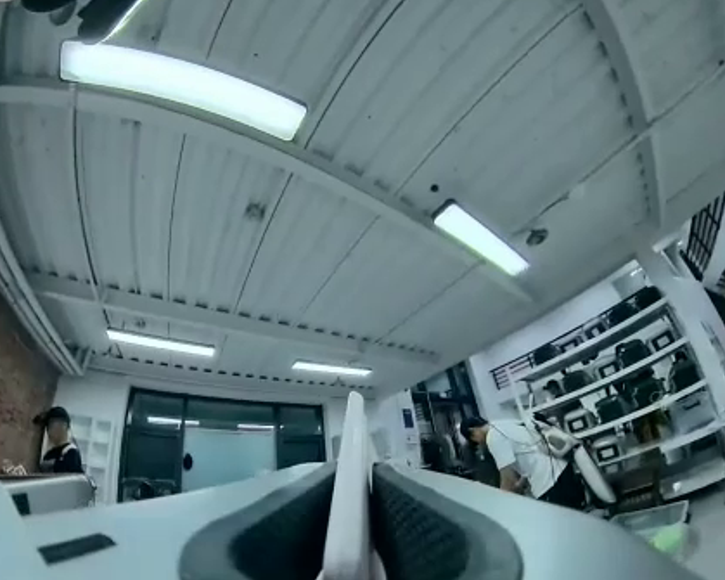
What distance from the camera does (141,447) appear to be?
8.949 ft

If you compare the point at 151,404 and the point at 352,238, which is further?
the point at 151,404

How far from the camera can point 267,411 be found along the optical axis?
427.1 centimetres

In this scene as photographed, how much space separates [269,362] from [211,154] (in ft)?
10.166

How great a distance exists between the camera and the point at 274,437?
403.7cm

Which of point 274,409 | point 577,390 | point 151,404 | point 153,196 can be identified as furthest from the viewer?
point 274,409

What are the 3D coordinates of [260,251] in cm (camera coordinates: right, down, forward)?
(-88.0, -34.5, 218.6)

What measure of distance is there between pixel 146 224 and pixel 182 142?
0.788 meters

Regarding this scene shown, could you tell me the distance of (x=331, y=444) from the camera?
4315 millimetres

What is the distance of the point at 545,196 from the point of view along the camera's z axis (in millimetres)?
2032

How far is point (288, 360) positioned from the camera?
383.0 cm

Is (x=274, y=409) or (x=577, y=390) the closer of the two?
(x=577, y=390)

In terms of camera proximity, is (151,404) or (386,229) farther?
(151,404)

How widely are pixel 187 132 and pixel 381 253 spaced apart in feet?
5.703

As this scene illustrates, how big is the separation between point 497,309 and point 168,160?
12.778 ft

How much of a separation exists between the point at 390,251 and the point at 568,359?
2338 millimetres

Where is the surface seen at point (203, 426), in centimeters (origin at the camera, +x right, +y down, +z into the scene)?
(-265.8, 217.2, 348.4)

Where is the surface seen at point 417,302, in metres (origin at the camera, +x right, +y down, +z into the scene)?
(0.664, 0.137, 3.080)

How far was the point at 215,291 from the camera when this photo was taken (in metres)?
2.447

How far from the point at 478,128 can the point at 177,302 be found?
3122mm

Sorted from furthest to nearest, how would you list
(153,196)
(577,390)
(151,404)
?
(151,404) > (577,390) > (153,196)

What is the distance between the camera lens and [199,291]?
2.414m

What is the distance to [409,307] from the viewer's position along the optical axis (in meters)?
3.126
